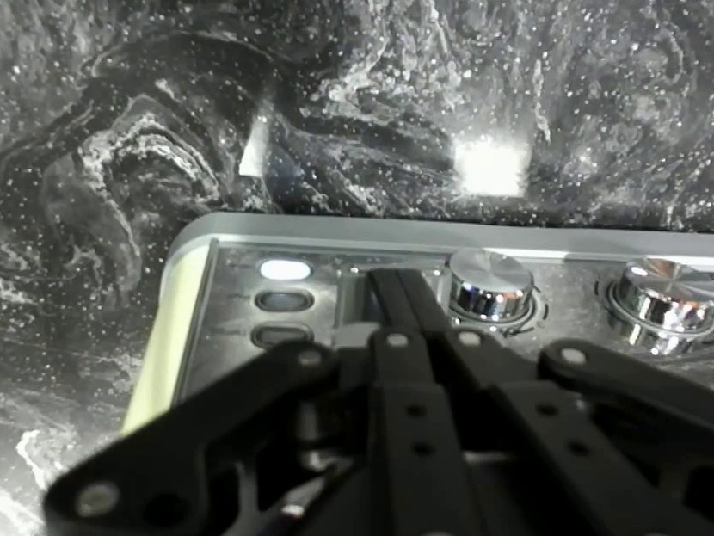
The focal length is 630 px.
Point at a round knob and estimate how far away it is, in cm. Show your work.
Pixel: (493, 280)
Opposite edges: (452, 281), (532, 291)
Size in the image = sqrt((532 - 452)**2 + (291 - 281)**2) = 81 px
True size ~ 2.4 cm
Depth = focal length * true size / size in the image = 630 * 2.4 / 81 = 18.7 cm
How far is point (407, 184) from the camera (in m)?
0.245
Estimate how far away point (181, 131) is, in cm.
23.6
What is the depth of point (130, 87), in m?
0.228
